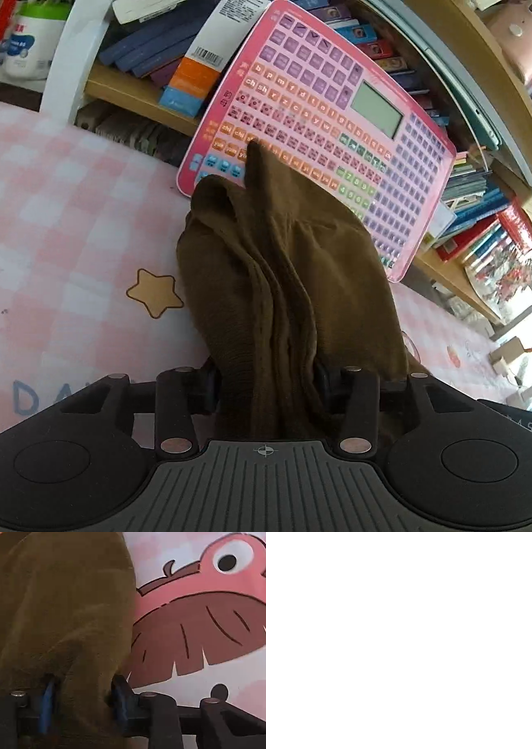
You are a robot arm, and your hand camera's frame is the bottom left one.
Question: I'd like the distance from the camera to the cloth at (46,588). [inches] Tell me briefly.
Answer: The depth of the cloth at (46,588) is 6.6 inches.

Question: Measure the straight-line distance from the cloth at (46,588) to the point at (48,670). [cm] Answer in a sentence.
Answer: A straight line from the cloth at (46,588) to the point at (48,670) would be 6.0 centimeters long.

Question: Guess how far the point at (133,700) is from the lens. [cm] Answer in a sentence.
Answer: Looking through the camera, the point at (133,700) is about 10.3 centimeters away.

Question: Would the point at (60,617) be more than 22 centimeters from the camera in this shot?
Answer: No

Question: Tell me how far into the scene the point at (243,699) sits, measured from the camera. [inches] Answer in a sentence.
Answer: In camera coordinates, the point at (243,699) has a depth of 5.2 inches.

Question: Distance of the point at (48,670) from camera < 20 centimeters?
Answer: Yes

